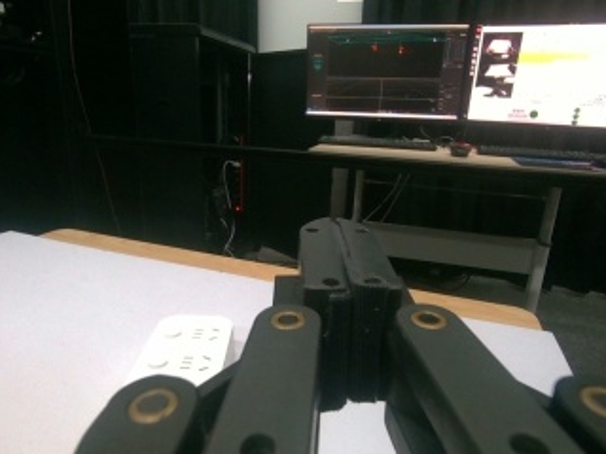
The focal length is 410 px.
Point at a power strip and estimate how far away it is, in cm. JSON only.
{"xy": [188, 350], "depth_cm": 34.3}
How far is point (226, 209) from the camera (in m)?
2.299
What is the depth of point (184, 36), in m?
1.656
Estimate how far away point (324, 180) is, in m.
2.252
